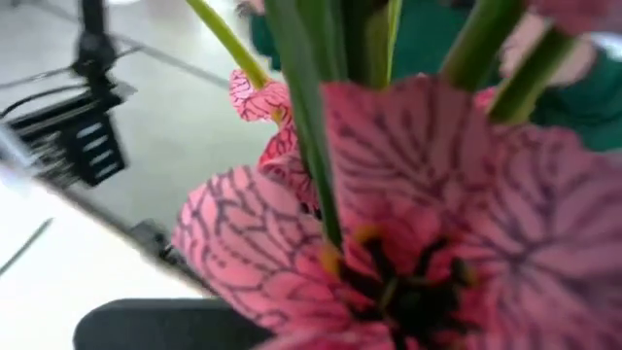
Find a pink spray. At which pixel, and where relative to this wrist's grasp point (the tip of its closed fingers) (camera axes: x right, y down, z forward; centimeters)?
(408, 224), offset (0.8, -1.0, -4.9)

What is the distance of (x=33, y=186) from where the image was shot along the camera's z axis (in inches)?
22.87

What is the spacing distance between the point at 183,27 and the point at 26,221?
13.264 feet

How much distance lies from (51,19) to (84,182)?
153.01 inches

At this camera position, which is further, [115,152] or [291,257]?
[115,152]

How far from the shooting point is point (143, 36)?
3.49 meters

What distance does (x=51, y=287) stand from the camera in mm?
449

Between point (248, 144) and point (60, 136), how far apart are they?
1604 mm

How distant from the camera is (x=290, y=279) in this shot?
6.3cm

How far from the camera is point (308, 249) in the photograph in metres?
0.07

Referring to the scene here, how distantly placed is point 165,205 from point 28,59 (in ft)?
7.39

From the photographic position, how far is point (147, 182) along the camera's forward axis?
188.5 centimetres

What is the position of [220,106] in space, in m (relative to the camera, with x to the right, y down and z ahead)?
(-0.790, -0.607, 2.656)

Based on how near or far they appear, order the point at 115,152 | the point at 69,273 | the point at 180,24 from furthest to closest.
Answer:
the point at 180,24 > the point at 115,152 > the point at 69,273

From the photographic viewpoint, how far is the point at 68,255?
1.604 feet

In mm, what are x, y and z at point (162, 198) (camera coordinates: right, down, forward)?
(-869, 118, 1805)

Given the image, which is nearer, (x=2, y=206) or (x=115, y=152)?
(x=2, y=206)

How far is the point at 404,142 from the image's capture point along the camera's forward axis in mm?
59
